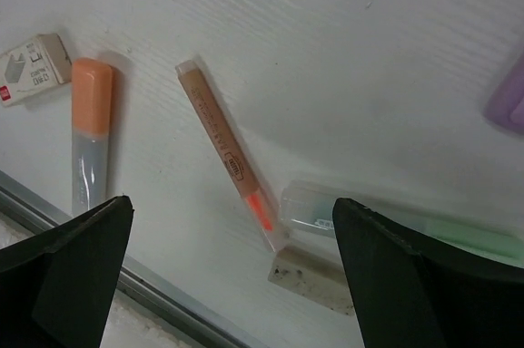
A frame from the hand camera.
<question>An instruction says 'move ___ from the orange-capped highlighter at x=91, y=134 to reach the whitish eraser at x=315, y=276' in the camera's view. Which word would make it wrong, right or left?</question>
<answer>left</answer>
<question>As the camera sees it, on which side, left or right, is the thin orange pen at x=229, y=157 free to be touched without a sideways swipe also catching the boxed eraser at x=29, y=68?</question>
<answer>right</answer>
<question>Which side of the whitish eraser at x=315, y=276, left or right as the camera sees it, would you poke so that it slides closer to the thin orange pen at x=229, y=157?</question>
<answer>right</answer>
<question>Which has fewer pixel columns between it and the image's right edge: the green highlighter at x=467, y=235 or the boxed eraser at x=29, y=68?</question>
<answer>the green highlighter</answer>
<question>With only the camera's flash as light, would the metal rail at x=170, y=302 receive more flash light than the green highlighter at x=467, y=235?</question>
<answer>no</answer>
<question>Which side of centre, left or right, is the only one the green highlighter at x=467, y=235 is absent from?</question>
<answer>left</answer>
